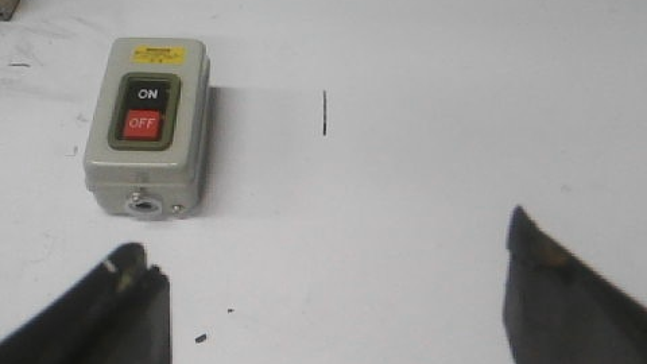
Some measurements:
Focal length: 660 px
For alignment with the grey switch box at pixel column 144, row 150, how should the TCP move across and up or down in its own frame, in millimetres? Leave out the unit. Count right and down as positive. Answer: -96, 73
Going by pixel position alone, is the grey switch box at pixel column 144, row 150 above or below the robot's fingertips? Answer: above
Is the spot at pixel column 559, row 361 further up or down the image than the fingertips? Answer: down
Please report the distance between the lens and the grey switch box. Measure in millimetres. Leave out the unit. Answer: 346
